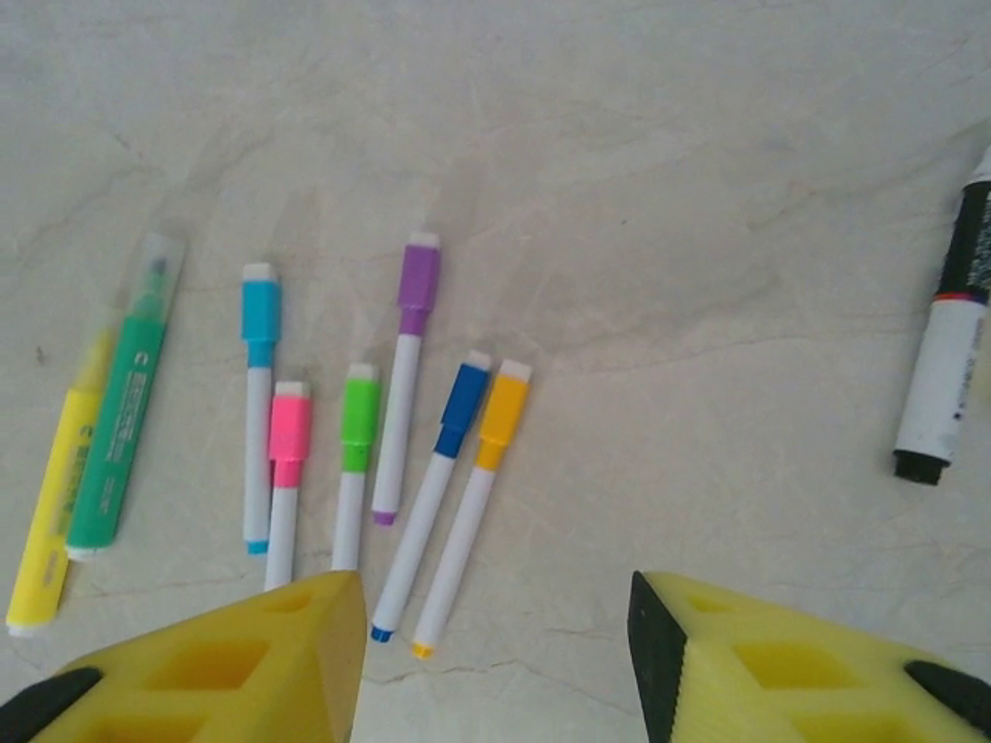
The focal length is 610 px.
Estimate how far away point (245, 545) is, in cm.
24.0
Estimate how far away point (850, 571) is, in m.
0.214
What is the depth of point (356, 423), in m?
0.229
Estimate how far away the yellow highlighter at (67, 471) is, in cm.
24.0
